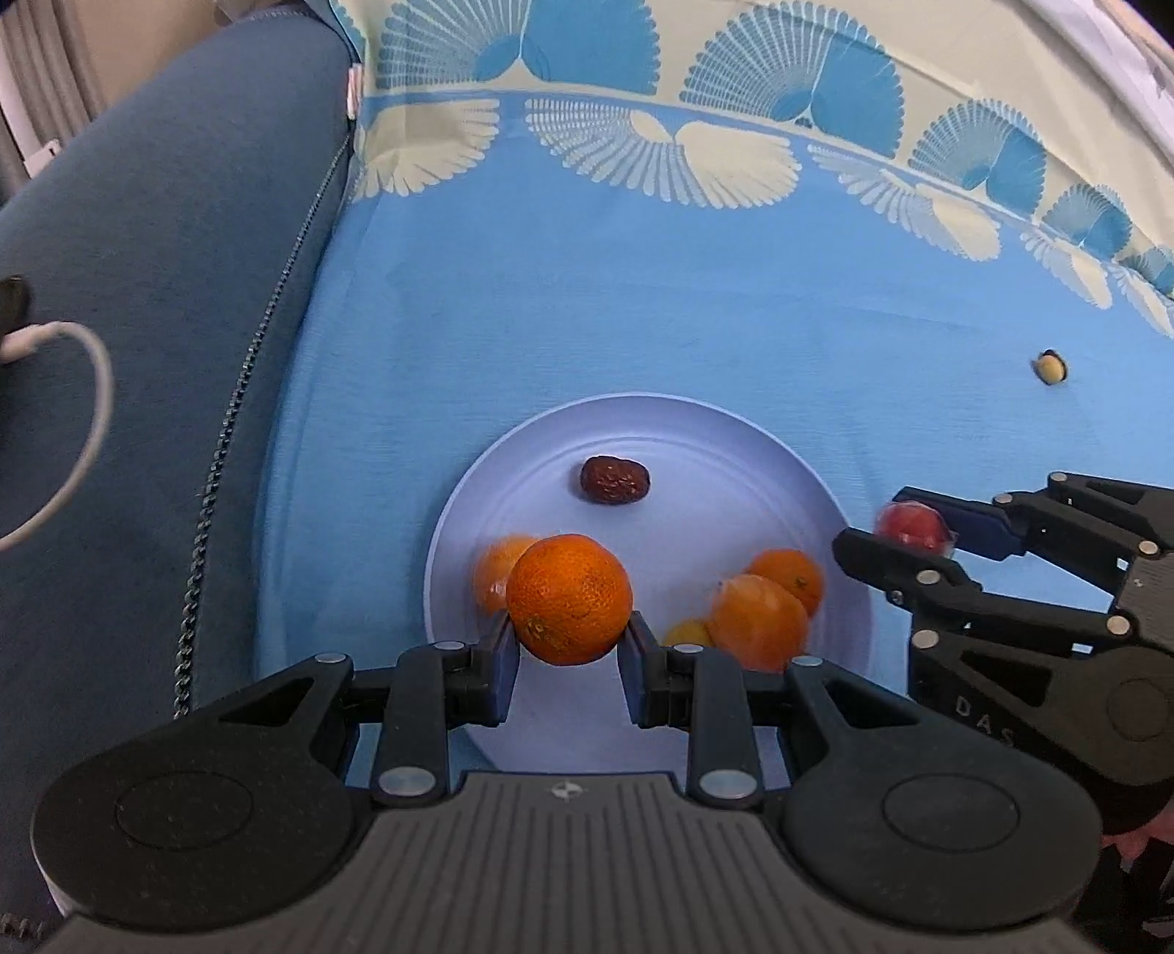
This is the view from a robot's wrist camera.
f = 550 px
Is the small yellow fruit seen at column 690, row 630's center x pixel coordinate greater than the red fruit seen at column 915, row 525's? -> no
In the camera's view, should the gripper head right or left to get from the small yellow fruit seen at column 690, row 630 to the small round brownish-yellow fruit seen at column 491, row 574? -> left
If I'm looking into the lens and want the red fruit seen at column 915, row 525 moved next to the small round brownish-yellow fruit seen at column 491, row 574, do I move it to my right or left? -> right
